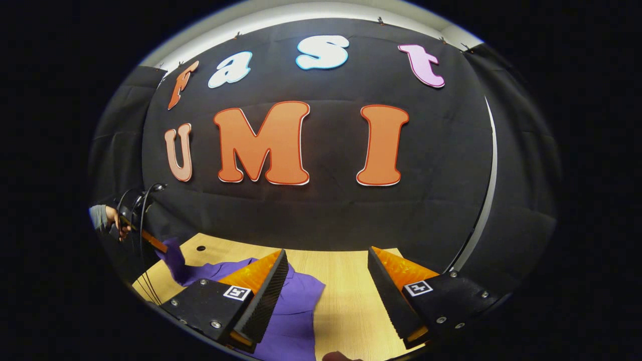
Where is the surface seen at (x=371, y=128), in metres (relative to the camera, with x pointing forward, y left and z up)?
(0.449, -0.154, 0.195)

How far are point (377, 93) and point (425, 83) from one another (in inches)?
8.59

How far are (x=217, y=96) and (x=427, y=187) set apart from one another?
2.933 ft

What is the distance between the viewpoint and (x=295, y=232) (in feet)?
2.090

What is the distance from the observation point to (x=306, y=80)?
40.5 cm

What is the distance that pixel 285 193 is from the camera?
1.793 ft

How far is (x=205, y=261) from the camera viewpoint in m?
0.498

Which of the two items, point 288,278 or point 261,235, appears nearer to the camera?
point 288,278

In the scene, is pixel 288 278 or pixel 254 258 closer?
pixel 288 278

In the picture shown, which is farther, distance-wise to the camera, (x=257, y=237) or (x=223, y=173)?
(x=257, y=237)

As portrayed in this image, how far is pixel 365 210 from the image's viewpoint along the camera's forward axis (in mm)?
573

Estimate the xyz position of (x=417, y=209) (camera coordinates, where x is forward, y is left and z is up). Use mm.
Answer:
(566, -389, -113)

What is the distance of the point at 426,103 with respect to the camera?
407mm

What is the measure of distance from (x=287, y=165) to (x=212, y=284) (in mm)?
459

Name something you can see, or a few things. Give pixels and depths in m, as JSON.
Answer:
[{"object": "black cloth wall", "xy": [326, 211], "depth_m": 0.577}]

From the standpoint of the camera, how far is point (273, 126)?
1.475ft

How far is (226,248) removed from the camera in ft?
2.084

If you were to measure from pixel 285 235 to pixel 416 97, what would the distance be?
2.625 ft
